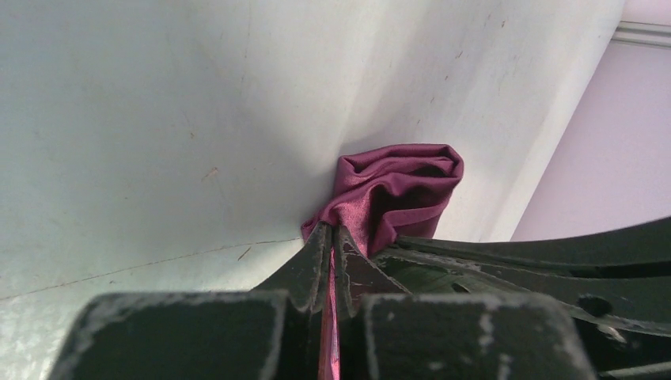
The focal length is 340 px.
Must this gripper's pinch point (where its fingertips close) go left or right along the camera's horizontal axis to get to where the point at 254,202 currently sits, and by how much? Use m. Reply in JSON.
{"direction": "left", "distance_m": 0.027}

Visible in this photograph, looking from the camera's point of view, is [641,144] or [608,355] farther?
[641,144]

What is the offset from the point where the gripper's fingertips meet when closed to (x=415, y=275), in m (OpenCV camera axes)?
(0.034, 0.017, -0.008)

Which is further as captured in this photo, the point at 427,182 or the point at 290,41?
the point at 427,182

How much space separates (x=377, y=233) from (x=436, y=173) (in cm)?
4.1

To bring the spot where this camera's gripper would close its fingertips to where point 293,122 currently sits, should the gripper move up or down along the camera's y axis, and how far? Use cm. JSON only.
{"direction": "up", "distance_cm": 4.1}

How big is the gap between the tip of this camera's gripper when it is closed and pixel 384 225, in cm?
2.2

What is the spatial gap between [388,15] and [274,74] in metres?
0.057

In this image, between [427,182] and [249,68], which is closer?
[249,68]

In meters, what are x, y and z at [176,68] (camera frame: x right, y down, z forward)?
(-0.038, -0.029, 0.080)

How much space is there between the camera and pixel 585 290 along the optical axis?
0.121 m

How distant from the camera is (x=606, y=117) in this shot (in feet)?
2.202

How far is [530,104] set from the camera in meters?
0.367

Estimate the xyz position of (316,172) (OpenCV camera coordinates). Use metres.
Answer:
(-0.008, -0.007, 0.137)

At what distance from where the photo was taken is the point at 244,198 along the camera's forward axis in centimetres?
11.4

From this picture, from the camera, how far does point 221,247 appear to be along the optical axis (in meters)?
0.115

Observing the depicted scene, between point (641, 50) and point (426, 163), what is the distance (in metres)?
0.768

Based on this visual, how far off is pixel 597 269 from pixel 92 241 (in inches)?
6.49

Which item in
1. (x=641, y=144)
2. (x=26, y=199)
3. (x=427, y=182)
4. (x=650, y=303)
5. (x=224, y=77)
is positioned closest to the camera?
(x=26, y=199)

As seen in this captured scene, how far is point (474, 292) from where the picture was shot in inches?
5.23

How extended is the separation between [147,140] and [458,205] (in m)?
0.282

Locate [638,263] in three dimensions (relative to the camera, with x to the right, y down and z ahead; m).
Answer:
(0.110, 0.026, 0.123)

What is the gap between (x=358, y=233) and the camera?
15.1cm

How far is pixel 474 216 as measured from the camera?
380 mm

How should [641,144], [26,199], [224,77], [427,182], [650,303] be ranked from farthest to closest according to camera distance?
[641,144], [427,182], [650,303], [224,77], [26,199]

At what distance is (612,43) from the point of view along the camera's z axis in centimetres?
66.8

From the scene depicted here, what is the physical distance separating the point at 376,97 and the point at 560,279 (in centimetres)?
10.1
